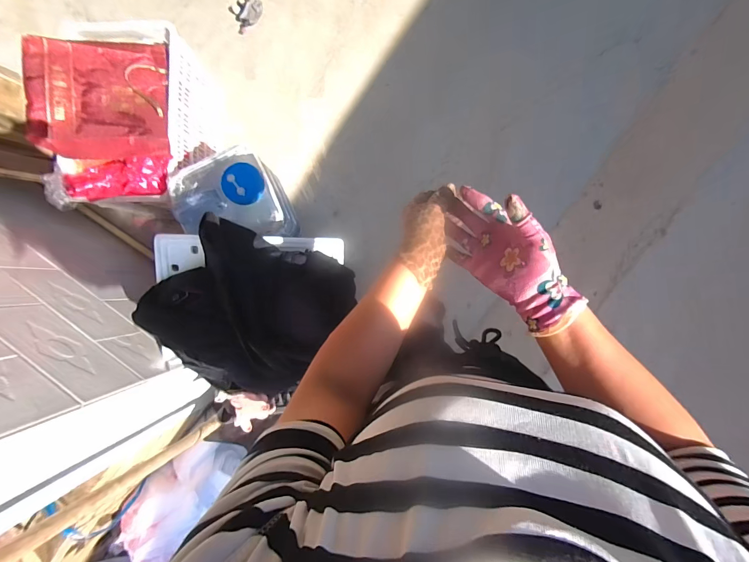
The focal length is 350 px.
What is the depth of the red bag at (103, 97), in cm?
96.6
